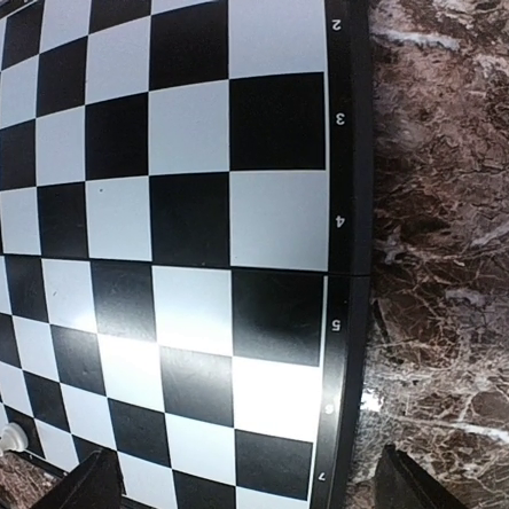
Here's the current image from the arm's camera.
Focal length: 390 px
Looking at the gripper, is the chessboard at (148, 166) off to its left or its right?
left
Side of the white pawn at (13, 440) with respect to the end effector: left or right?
left
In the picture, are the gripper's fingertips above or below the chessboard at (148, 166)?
below
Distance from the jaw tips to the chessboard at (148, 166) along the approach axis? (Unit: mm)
77mm
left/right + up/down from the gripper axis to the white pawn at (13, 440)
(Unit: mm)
143mm to the left, then 88mm down
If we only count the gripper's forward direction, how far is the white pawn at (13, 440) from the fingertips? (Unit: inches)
2.8in
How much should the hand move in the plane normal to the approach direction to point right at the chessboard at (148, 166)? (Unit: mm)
36mm to the left, then 64mm up
